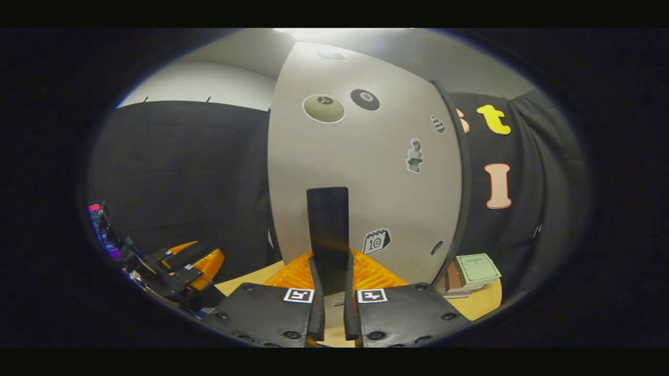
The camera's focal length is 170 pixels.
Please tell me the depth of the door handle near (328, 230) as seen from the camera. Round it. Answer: 12 cm
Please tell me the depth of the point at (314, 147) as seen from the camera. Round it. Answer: 14 cm
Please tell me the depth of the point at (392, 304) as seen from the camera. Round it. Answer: 6 cm
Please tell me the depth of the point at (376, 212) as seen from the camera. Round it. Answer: 17 cm
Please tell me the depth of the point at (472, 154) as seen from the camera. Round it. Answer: 60 cm
